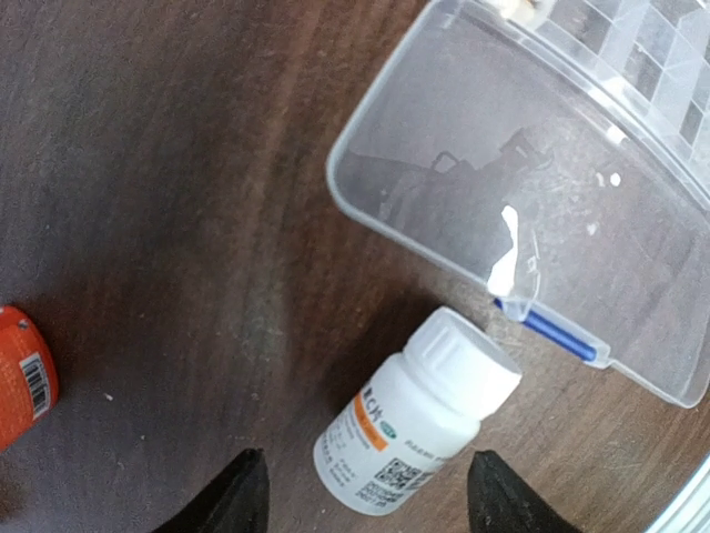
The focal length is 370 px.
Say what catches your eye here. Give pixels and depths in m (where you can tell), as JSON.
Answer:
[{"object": "small white bottle", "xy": [416, 428], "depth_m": 0.085}, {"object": "orange bottle", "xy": [22, 378]}]

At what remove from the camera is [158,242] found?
10.6 cm

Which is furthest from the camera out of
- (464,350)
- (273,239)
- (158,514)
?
(158,514)

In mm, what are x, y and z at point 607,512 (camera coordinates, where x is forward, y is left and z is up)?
(135, -121, -117)

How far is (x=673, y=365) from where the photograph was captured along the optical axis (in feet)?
0.38

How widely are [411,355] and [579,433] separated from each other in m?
0.09

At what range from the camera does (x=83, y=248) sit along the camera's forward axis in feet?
0.35

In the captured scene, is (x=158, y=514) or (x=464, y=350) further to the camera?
(x=158, y=514)

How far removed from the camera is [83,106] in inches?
3.73

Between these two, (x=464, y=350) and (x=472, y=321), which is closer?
(x=464, y=350)

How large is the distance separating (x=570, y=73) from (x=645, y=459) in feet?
0.54

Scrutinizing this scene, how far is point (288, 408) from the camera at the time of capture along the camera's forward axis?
119 mm

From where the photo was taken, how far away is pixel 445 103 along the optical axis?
0.311ft

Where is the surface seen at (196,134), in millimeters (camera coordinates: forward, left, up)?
(98, 50, 43)

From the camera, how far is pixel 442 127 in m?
0.10

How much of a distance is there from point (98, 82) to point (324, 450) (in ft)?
0.46

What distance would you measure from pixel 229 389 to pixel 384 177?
0.281 feet

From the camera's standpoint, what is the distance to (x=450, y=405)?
85 millimetres
